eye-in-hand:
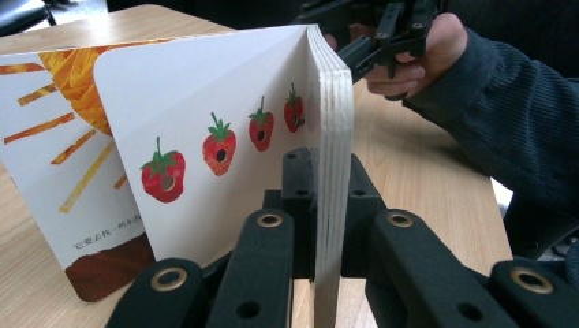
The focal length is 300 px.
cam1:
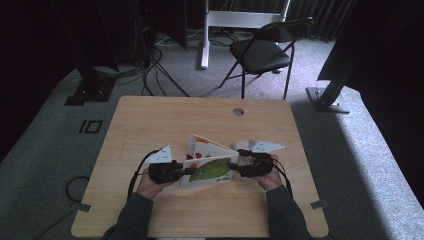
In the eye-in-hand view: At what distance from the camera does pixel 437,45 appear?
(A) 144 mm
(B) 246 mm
B
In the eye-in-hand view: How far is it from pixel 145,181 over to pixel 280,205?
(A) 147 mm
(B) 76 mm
B
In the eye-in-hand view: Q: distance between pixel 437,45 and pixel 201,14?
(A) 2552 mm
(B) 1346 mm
B
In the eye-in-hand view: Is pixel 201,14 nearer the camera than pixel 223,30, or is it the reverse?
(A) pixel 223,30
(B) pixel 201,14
A
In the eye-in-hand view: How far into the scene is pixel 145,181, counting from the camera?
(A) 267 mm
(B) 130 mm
B
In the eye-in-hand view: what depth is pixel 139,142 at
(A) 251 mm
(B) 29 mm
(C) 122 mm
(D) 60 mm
C
